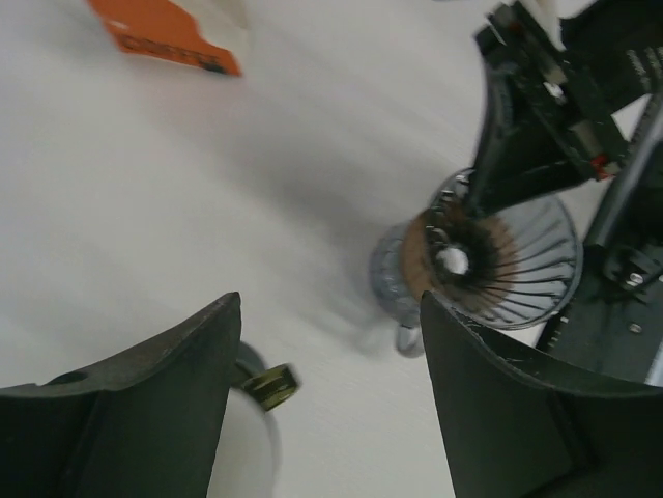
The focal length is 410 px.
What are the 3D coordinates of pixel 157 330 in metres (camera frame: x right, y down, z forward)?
(-0.170, 0.075, 0.387)

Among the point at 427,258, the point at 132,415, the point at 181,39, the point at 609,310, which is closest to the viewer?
the point at 132,415

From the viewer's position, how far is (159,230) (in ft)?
1.315

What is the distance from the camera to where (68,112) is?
0.406 m

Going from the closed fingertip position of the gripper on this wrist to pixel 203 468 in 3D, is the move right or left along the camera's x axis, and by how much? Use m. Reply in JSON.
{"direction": "left", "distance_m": 0.033}

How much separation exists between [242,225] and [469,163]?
0.261 metres

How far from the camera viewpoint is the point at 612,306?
44.9 cm

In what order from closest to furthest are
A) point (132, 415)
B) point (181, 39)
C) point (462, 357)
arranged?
point (132, 415) → point (462, 357) → point (181, 39)

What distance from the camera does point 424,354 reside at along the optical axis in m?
0.417

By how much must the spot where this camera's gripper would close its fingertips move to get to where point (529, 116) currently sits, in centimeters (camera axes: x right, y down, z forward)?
(11.2, -9.4, 7.7)

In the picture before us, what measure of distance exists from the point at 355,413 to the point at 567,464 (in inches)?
14.25

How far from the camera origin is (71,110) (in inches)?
16.03

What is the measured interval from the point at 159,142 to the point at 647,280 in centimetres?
55.9

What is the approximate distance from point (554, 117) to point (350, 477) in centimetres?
35.4

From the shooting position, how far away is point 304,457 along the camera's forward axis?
15.23 inches

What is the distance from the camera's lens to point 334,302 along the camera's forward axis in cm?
41.3

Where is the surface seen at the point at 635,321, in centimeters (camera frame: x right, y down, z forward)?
(33.7, 7.7, 45.0)

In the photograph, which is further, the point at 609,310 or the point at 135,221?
the point at 609,310

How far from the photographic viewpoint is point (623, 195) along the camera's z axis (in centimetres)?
47.1

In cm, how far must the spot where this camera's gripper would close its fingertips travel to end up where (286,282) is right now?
26.5

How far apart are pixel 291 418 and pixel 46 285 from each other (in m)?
0.266

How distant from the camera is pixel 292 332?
0.403 metres

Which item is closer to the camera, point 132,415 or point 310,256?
point 132,415

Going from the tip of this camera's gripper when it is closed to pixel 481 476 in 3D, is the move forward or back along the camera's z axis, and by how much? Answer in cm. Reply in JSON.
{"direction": "back", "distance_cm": 5.9}

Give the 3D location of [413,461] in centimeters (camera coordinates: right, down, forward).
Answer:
(7.8, 20.8, 40.0)

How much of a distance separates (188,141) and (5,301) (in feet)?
0.745

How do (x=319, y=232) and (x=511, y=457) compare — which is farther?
(x=319, y=232)
